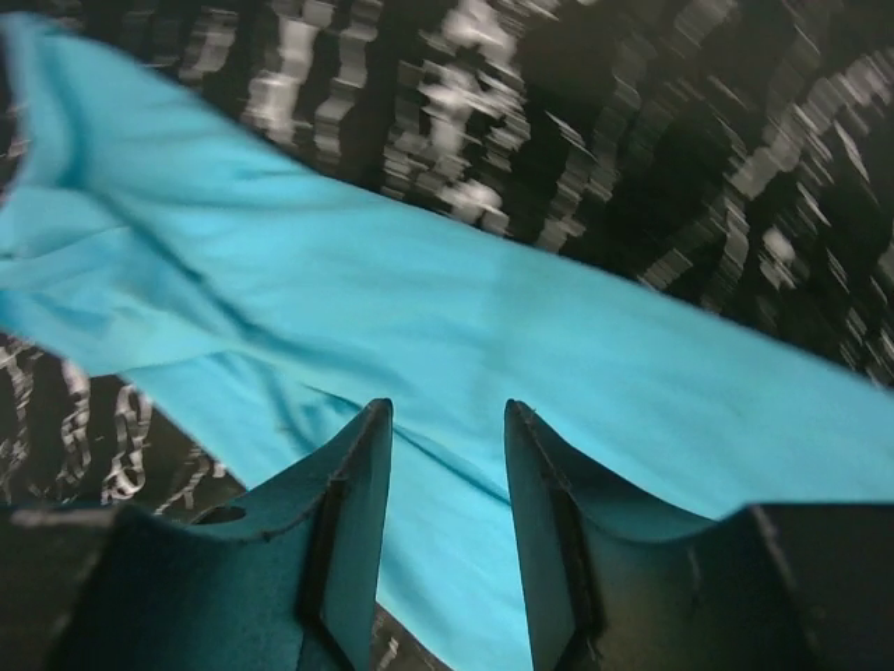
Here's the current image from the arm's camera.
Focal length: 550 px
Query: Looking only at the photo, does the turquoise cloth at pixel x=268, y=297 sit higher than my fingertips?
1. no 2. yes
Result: 2.
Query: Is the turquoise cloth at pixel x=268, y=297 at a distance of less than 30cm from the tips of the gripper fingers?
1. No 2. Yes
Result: 2.
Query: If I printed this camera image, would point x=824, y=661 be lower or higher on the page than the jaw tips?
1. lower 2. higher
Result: 1.
